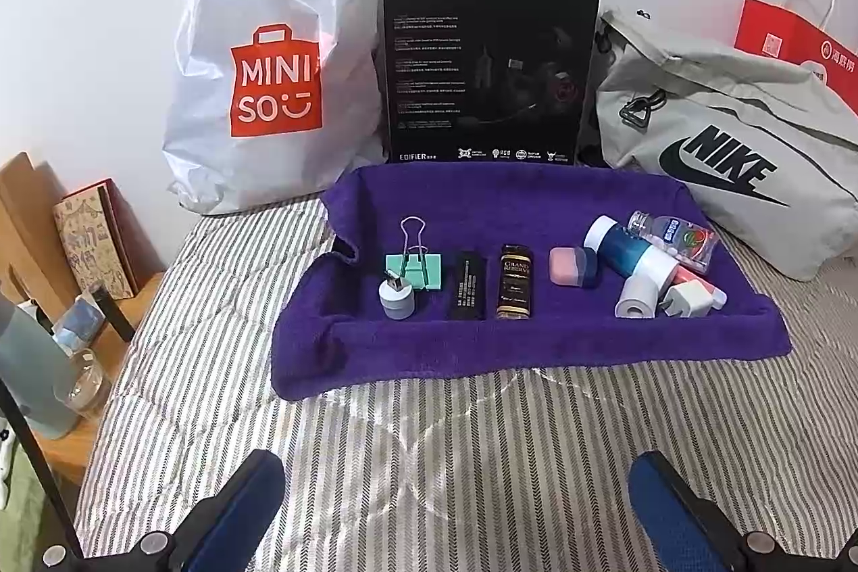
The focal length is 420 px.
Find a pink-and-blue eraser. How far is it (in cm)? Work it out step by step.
Position in the image: (570, 267)
Endpoints: (548, 267), (598, 267)
Size in the image = 598 - 548 = 50 px
Real size ~ 3.8 cm
Depth = focal length * real size / size in the image = 420 * 3.8 / 50 = 31.9 cm
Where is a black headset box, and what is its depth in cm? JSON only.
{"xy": [488, 62], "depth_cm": 34.6}
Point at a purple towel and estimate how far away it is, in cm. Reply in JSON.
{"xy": [532, 339], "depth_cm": 24.7}
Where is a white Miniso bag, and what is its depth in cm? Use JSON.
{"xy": [268, 69], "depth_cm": 27.2}
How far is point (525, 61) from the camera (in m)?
0.34
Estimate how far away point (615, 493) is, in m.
0.21
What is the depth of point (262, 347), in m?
0.28
